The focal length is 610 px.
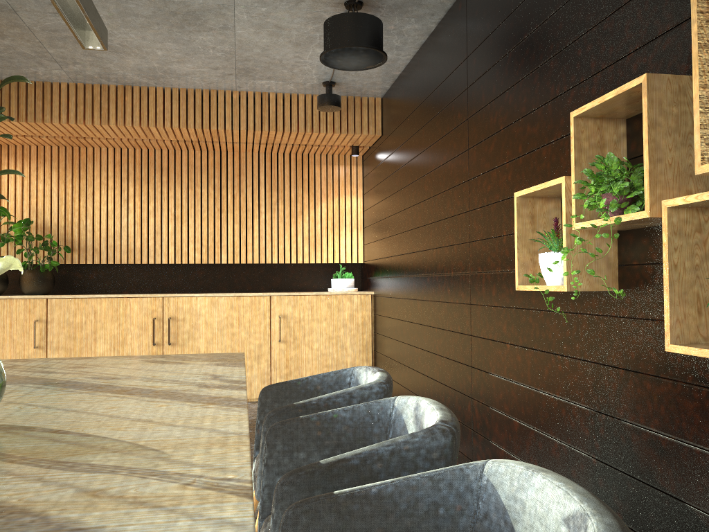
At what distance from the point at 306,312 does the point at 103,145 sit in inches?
125

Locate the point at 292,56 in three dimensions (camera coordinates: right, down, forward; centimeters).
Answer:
(-58, -195, 573)

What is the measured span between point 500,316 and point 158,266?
523 cm

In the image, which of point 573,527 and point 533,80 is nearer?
point 573,527

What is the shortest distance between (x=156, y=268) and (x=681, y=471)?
671cm

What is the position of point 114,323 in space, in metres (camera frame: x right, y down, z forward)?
(-2.71, 0.64, 6.93)

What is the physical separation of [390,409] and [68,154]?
6.49m

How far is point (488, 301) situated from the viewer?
402 centimetres

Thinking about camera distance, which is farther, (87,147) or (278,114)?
(87,147)

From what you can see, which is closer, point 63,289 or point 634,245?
point 634,245

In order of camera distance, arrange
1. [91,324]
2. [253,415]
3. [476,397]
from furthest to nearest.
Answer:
[91,324] > [253,415] > [476,397]

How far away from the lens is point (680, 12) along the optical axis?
89.0 inches

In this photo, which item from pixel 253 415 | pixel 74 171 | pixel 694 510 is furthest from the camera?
pixel 74 171

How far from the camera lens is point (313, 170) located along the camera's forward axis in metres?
8.00

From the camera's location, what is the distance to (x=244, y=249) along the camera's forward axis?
7811 millimetres

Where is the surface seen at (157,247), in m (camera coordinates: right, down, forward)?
(-2.44, -0.23, 7.61)

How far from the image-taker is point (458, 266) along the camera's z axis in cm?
459

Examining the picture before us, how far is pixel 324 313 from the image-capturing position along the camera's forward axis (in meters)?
7.36

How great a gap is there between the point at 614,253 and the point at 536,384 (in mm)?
1024

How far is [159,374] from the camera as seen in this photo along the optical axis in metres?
3.05

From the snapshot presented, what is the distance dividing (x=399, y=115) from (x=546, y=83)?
10.1 feet

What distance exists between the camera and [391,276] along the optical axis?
660 centimetres

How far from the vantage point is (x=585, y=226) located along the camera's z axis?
2.45m
